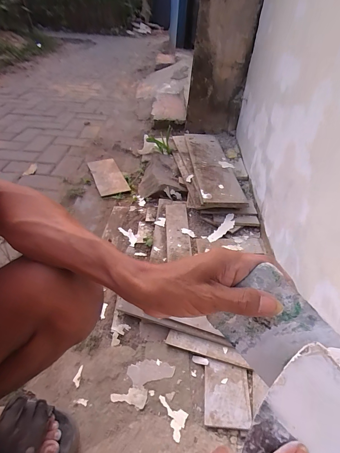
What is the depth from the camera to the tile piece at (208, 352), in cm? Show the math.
Edges: (165, 340), (249, 365)
True span parallel to the image plane ≈ 19.5 cm
Span in pixels = √((249 - 165)² + (365 - 340)²) = 88 px
Focal length ≈ 270 px
Depth = focal length · true span / span in pixels = 270 · 19.5 / 88 = 59.8 cm
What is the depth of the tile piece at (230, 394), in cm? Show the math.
Edges: (227, 363), (227, 428)
True span parallel to the image plane ≈ 13.0 cm
Span in pixels = 428 - 363 = 65 px
Depth = focal length · true span / span in pixels = 270 · 13.0 / 65 = 54.0 cm
